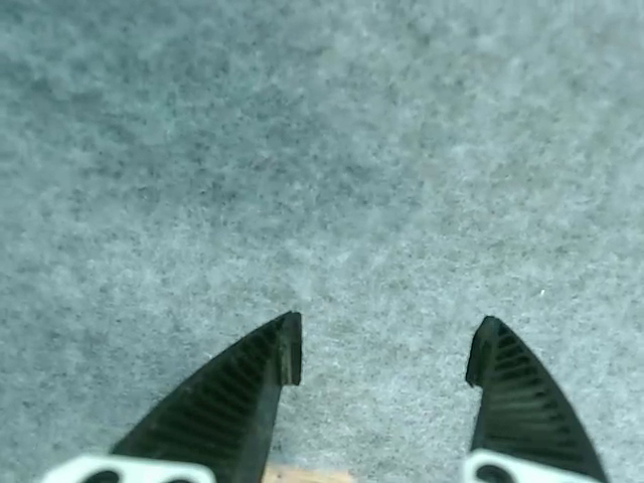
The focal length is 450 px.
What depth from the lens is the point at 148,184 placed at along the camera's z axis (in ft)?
0.481

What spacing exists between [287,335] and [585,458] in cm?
6.6

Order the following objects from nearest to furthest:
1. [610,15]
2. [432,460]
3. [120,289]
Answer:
[610,15] < [120,289] < [432,460]

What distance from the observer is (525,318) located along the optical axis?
0.163 m

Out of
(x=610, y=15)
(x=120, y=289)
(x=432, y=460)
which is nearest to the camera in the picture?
(x=610, y=15)

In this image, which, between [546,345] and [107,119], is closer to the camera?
[107,119]

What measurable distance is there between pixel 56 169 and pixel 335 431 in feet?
0.438

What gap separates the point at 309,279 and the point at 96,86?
0.089 m

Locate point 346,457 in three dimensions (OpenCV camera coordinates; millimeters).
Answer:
(5, 84, 178)

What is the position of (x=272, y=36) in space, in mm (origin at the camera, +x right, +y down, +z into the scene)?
(-18, -60, 134)

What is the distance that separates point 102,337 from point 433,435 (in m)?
0.128

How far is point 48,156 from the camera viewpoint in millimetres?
143

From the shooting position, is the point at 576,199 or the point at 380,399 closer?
the point at 576,199

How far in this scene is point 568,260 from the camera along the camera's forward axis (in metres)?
0.156

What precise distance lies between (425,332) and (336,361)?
3.4cm

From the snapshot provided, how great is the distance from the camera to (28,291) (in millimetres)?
156

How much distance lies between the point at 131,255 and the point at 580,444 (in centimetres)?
13.7

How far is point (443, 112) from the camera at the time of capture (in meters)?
0.140

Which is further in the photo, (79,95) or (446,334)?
(446,334)

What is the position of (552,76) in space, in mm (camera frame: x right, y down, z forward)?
(66, -50, 137)

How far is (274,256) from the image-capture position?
0.154 metres

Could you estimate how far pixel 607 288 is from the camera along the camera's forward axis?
0.159 m

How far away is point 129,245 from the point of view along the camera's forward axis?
152 mm
